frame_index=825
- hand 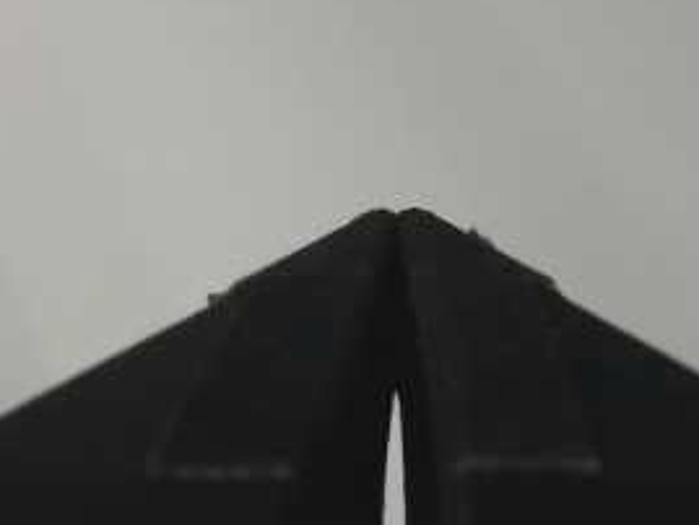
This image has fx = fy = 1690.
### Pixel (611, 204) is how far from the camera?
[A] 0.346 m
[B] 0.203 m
[A] 0.346 m

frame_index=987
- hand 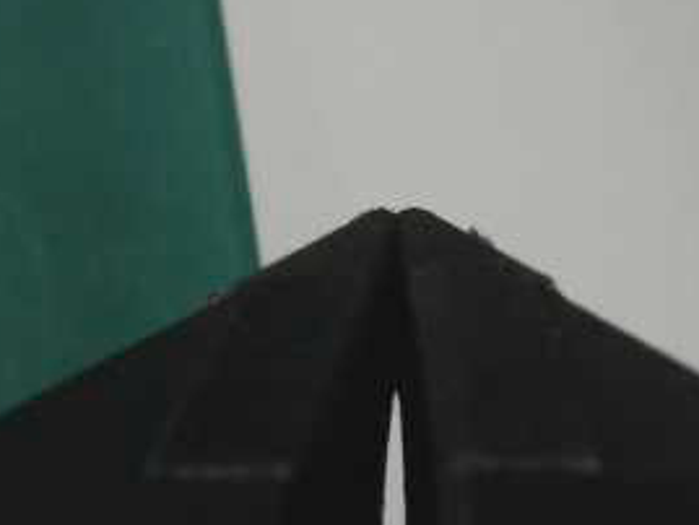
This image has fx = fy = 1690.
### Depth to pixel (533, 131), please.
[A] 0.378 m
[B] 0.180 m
[A] 0.378 m

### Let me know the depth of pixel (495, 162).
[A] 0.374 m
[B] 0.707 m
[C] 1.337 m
[A] 0.374 m

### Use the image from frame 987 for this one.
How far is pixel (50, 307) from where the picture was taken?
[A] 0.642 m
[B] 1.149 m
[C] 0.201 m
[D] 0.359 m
[D] 0.359 m

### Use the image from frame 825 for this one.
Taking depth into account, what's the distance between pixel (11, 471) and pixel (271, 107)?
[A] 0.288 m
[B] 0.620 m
[A] 0.288 m

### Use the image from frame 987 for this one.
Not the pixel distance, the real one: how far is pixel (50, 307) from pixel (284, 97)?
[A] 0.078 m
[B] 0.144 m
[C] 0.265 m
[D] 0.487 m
[A] 0.078 m

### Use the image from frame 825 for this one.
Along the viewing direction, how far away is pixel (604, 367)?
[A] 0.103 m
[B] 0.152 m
[A] 0.103 m

